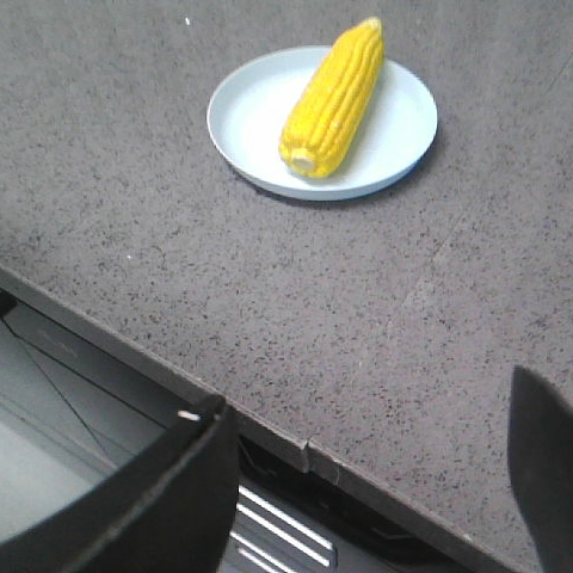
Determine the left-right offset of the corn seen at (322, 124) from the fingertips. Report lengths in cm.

3.6 cm to the left

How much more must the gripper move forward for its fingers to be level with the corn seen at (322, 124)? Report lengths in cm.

33.6 cm

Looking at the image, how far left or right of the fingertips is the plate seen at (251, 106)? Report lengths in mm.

103 mm to the left

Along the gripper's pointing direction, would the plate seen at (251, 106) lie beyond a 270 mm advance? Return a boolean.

true

